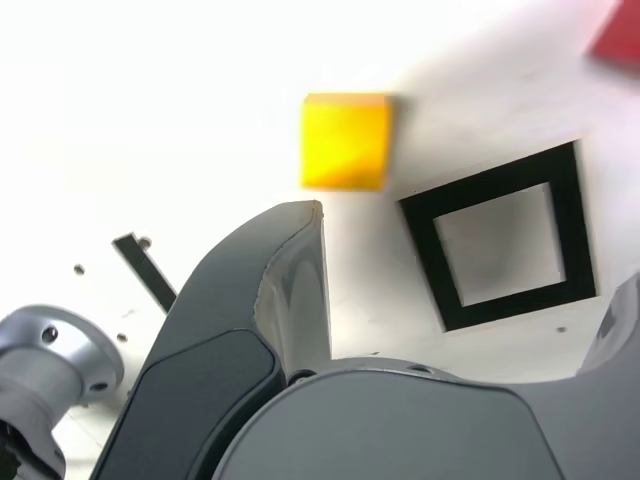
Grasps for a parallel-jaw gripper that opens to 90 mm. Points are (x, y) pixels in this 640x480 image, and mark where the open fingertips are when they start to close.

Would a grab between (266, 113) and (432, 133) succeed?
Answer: Yes

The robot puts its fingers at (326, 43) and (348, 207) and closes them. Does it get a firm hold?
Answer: Yes

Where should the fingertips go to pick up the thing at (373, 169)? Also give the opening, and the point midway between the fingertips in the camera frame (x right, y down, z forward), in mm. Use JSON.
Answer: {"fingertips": [[290, 131], [407, 135]], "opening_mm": 61, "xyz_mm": [16, -56, 204]}

